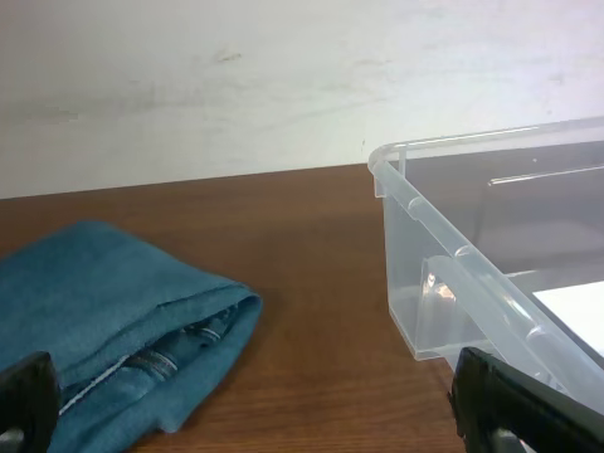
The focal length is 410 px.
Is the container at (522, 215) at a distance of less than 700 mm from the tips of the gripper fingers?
Yep.
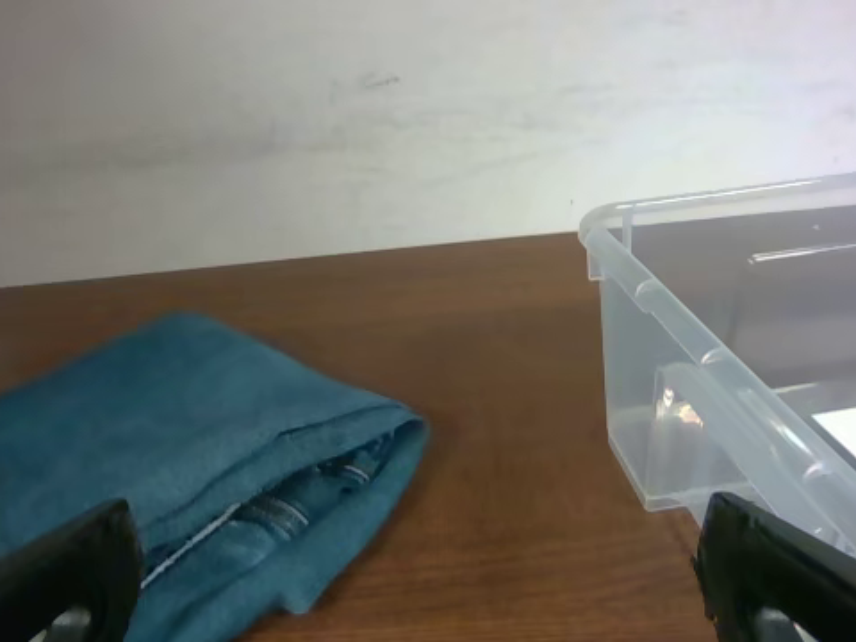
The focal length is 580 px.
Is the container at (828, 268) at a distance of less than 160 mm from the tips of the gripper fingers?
Nope.
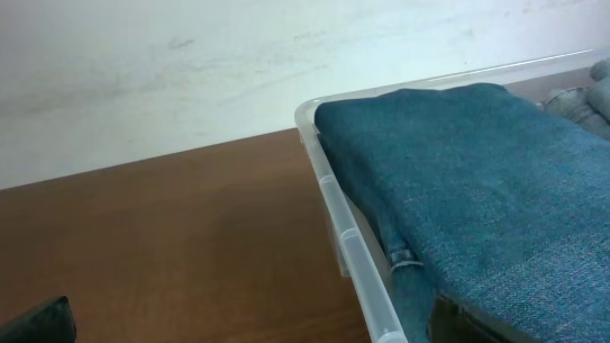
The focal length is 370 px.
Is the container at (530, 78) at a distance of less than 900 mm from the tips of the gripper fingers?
Yep.
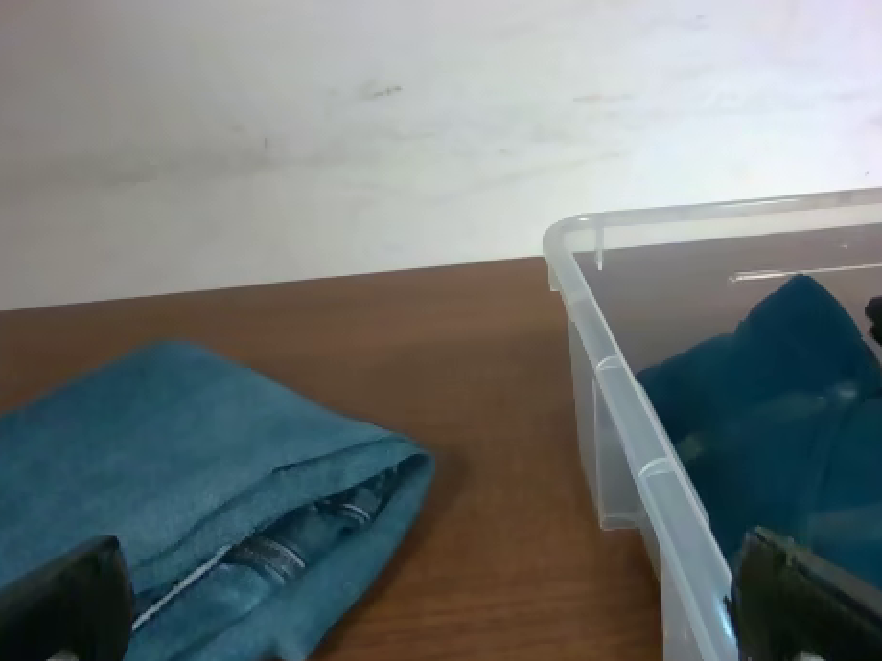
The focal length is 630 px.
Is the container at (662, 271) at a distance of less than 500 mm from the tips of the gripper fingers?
Yep.
